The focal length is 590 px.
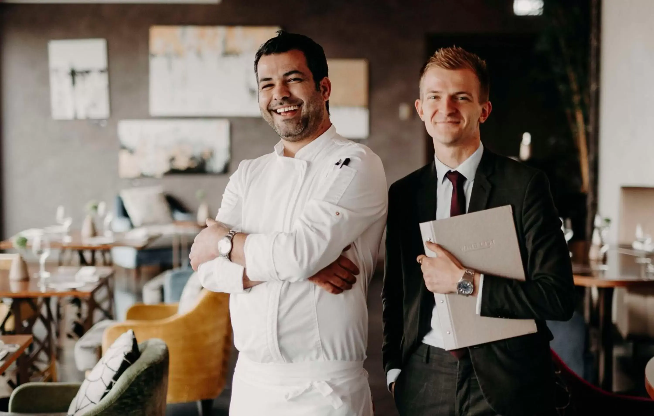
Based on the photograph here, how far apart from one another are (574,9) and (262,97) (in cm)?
609

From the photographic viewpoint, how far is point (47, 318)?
14.7 ft

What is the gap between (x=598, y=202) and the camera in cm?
600

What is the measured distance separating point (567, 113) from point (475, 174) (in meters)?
6.46

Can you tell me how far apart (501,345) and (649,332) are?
285 cm

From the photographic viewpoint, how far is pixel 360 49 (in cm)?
787

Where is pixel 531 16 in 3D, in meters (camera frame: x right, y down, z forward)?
(2.68, -2.52, 7.76)

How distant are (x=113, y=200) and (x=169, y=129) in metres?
1.24

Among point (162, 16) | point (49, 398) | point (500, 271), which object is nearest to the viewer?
point (500, 271)

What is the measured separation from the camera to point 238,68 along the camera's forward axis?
7.83 meters

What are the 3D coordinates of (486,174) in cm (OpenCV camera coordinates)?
(39, -8, 144)

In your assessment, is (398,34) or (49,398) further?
(398,34)

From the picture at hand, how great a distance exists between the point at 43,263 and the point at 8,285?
0.26 metres

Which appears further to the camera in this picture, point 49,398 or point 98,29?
point 98,29

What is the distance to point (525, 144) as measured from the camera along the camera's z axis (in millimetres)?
7172

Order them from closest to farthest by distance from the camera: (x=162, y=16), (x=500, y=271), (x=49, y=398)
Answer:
(x=500, y=271) < (x=49, y=398) < (x=162, y=16)

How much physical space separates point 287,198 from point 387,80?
21.5 ft

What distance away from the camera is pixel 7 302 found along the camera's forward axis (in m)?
3.83

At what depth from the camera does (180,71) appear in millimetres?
7828

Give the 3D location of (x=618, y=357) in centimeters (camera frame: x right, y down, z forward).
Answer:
(211, 108, 427)

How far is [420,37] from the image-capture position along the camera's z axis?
7.84m

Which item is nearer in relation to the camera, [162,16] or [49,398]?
[49,398]

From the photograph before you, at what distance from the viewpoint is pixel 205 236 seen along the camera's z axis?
1635 mm
